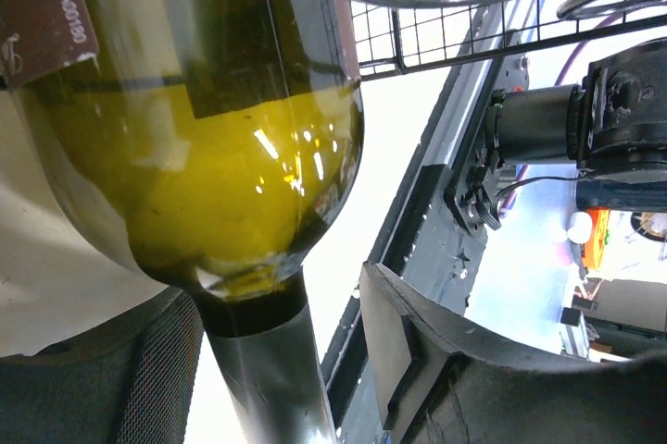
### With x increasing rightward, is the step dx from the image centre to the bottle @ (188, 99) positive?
no

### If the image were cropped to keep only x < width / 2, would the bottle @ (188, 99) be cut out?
no

